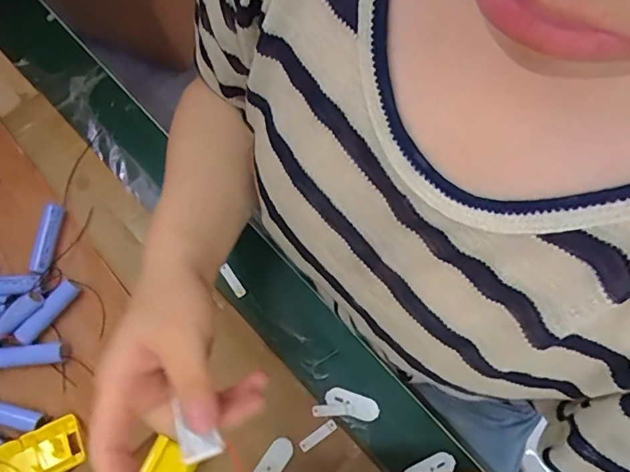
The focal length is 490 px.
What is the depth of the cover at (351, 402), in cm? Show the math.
Opposite edges: (325, 394), (379, 414)
True span ≈ 5.4 cm
Apparent span = √((379 - 325)² + (414 - 394)²) = 58 px
Depth = focal length × true span / apparent span = 490 × 5.4 / 58 = 45.6 cm
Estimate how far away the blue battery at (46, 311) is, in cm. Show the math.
Opposite edges: (74, 283), (19, 342)
True span ≈ 7.5 cm
Apparent span = √((74 - 19)² + (342 - 283)²) = 81 px
Depth = focal length × true span / apparent span = 490 × 7.5 / 81 = 45.4 cm
